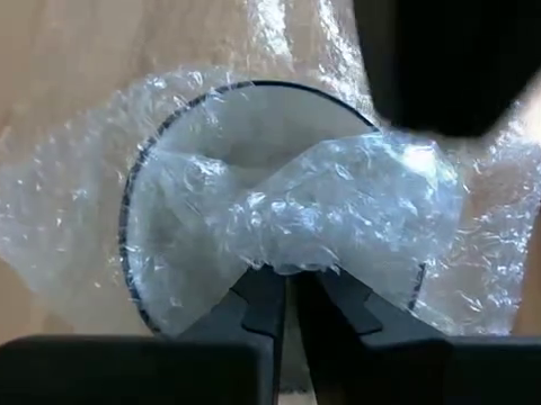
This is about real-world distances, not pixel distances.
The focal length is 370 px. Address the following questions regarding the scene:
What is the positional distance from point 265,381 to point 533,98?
275 mm

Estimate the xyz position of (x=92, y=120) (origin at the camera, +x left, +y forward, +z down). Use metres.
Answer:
(0.085, 0.172, -0.039)

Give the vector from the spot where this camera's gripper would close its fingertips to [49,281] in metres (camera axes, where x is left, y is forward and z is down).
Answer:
(0.105, 0.047, 0.016)

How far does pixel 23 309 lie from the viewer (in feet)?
0.50

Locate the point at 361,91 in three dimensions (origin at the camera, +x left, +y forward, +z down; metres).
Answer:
(-0.051, 0.205, -0.062)

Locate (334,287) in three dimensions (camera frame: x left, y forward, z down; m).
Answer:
(-0.013, 0.076, 0.018)

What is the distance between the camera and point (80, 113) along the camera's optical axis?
0.17m

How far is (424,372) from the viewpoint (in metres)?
0.04

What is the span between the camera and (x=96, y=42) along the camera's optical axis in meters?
0.18

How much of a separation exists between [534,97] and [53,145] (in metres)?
0.28

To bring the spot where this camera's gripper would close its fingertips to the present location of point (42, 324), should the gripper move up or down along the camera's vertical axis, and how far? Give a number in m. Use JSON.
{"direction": "down", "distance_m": 0.034}

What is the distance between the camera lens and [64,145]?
0.550 feet

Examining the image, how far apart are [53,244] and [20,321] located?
0.03 meters

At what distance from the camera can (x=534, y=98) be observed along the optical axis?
0.24 metres

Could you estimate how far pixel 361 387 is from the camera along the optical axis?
5.5cm

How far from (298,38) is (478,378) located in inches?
7.91

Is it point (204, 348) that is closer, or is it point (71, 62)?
point (204, 348)

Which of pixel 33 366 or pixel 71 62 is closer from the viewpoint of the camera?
pixel 33 366

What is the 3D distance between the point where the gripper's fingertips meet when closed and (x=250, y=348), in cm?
7.6

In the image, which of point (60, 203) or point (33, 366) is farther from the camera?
point (60, 203)

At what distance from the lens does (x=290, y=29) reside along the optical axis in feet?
0.67

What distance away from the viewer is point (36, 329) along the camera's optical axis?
0.503 feet

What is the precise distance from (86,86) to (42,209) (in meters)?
0.06

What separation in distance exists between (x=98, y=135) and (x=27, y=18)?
71mm

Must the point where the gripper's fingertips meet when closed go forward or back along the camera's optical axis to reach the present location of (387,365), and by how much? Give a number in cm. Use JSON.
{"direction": "back", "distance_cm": 6.2}
